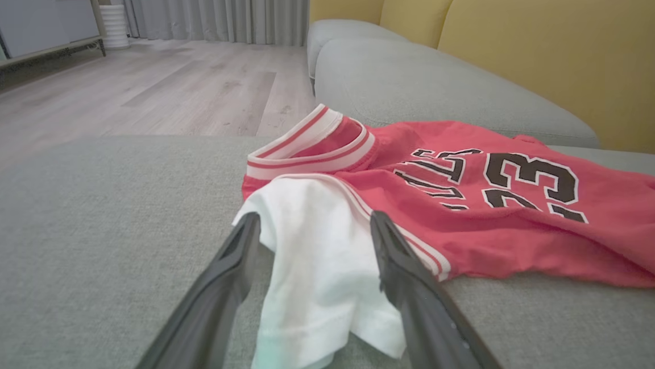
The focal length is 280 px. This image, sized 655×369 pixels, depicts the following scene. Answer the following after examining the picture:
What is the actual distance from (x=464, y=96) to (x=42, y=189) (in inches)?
27.71

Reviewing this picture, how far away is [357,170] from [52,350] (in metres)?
0.217

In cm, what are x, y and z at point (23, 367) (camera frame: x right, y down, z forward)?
(-13.8, 8.3, 10.7)

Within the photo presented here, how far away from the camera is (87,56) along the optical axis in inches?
85.90

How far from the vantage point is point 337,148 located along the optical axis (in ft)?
0.762

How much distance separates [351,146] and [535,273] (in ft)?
0.508

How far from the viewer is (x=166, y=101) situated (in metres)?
1.449

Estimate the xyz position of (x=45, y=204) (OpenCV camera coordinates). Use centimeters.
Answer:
(-22.8, 1.5, 20.6)

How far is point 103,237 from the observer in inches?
7.00

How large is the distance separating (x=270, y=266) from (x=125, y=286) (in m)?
0.082

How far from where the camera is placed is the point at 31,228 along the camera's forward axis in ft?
0.595

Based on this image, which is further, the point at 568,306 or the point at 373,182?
the point at 373,182

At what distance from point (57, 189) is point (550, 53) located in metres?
1.099

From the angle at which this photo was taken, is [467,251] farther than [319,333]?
Yes

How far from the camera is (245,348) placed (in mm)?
126

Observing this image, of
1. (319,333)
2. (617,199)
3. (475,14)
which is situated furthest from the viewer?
(475,14)

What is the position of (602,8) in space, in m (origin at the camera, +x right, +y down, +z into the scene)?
(0.651, -0.417, 0.660)

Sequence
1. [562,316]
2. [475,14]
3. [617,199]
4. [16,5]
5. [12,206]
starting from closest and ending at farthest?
[562,316] → [12,206] → [617,199] → [475,14] → [16,5]

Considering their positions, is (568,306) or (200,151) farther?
(200,151)

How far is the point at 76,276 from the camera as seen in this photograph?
15.0 centimetres

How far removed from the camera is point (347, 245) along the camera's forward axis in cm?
14.4

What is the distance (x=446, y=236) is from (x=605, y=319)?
96 millimetres

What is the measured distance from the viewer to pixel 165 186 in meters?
0.233
